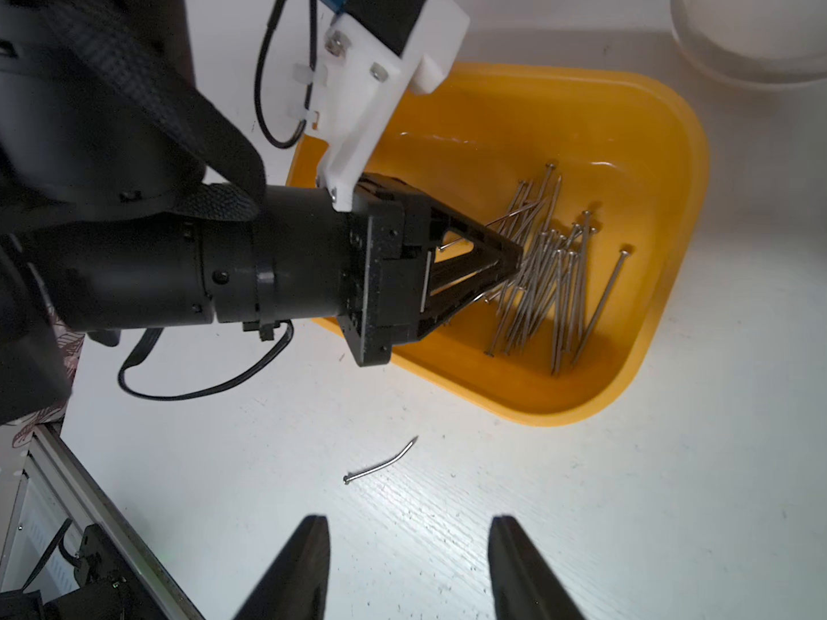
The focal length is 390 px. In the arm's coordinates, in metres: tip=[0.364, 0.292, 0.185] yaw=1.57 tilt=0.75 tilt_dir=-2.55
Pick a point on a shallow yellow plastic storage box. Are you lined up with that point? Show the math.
Shallow yellow plastic storage box: pixel (475, 137)
Where the gripper would land if lowered straight down: (533, 436)
Gap right in the image ≈ -0.030 m
Gap up in the image ≈ 0.192 m
Image right, in the arm's axes = (cos(yaw), sin(yaw)) = (cos(1.57), sin(1.57)) = (0.001, 1.000)
Image up, in the arm's axes = (-sin(yaw), cos(yaw)) = (-1.000, 0.001)
Move = gap right × image right + gap up × image up = -0.030 × (0.001, 1.000) + 0.192 × (-1.000, 0.001) = (-0.192, -0.030) m
Goal = tip + move = (0.364, 0.292) + (-0.192, -0.030) = (0.172, 0.262) m
Distance to move = √((-0.192)² + (-0.030)²) = 0.194 m
Lined up (within 0.02 m)? 0.194 ≥ 0.02, so no
